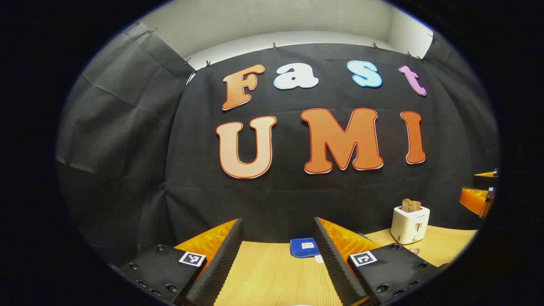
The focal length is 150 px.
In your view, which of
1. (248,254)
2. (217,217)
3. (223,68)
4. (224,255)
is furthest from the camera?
(223,68)

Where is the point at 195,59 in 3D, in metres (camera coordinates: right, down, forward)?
(-0.709, -0.988, 0.970)

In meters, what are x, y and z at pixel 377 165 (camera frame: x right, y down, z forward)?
(0.441, 0.054, 0.507)

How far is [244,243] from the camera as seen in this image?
0.649 meters

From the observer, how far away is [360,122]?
56.5 centimetres

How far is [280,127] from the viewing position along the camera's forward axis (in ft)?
2.273

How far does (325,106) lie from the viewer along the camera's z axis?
65.3 centimetres

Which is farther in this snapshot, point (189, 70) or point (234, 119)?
point (189, 70)

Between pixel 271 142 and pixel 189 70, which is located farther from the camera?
pixel 189 70

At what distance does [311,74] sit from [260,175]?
0.678 metres

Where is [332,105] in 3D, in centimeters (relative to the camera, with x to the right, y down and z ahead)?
(28.9, -26.5, 64.2)

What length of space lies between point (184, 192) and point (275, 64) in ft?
3.234

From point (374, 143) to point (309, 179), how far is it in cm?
34.1

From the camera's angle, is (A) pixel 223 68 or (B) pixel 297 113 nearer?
(B) pixel 297 113

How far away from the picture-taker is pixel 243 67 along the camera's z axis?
2.613 feet

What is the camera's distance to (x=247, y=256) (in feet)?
1.650

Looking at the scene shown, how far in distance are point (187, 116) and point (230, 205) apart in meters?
0.626

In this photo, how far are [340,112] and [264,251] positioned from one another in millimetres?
826

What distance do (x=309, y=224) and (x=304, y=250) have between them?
0.480 feet

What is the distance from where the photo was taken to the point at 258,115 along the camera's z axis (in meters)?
0.716

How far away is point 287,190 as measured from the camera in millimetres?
643

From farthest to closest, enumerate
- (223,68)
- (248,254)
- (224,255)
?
(223,68)
(248,254)
(224,255)

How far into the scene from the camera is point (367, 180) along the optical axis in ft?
1.723
